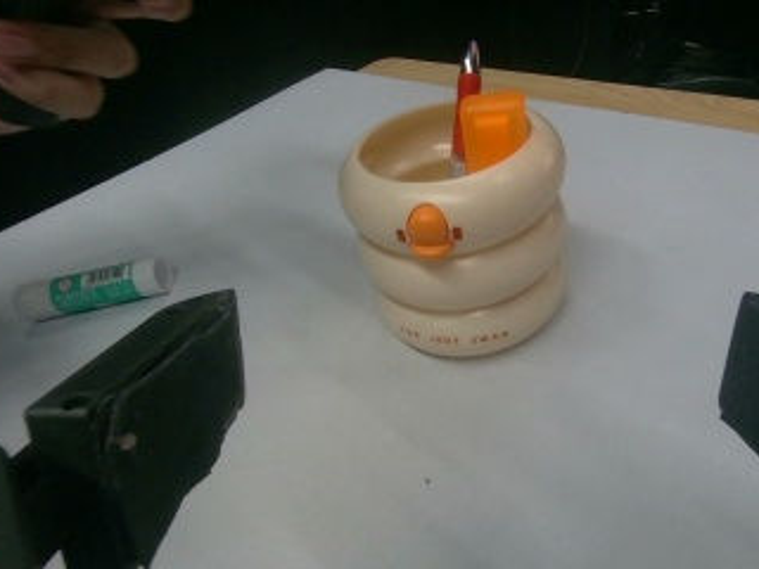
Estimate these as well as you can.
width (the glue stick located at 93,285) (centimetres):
2.5
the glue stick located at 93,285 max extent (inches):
4.1
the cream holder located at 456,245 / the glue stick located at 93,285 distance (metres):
0.265
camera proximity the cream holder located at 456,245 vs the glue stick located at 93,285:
cream holder
